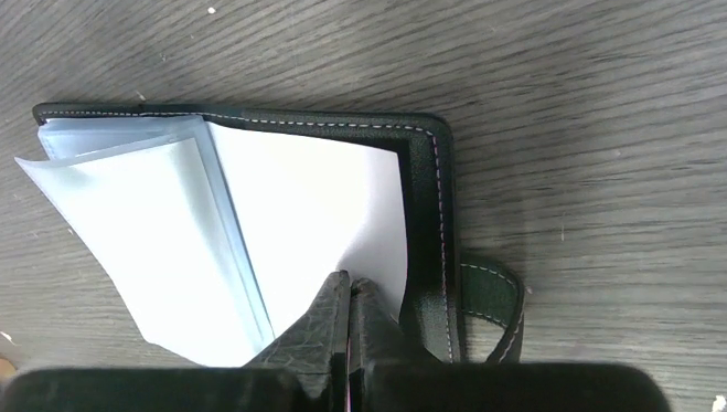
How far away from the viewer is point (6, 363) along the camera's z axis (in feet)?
1.246

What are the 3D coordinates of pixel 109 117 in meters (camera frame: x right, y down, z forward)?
(-0.085, -0.030, 0.160)

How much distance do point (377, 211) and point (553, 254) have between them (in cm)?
4.5

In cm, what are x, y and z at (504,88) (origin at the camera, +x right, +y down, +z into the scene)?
(3.0, -2.5, 10.2)

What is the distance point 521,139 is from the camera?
0.106 meters

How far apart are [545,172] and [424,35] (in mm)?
40

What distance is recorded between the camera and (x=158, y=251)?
16.5 cm

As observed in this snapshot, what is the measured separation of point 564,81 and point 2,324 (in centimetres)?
40.0

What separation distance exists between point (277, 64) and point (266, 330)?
102 millimetres

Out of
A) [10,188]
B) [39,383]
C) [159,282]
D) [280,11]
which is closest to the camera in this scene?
[39,383]

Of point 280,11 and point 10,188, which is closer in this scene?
point 280,11

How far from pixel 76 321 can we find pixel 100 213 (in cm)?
15.0

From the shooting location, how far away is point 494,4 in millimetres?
96

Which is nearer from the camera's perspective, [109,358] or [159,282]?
[159,282]

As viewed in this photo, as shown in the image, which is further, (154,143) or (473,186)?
(154,143)

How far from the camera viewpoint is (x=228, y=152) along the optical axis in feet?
0.469

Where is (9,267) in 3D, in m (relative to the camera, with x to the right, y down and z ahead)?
(-0.209, 0.036, 0.275)

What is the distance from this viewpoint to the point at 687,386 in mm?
117

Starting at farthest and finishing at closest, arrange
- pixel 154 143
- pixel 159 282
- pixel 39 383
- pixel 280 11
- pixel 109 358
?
pixel 109 358
pixel 159 282
pixel 154 143
pixel 280 11
pixel 39 383

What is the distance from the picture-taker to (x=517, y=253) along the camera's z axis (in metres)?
0.120

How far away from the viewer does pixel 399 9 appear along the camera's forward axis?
0.104 m

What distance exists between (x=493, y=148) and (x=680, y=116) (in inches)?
1.42

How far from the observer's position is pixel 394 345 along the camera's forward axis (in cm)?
8.8
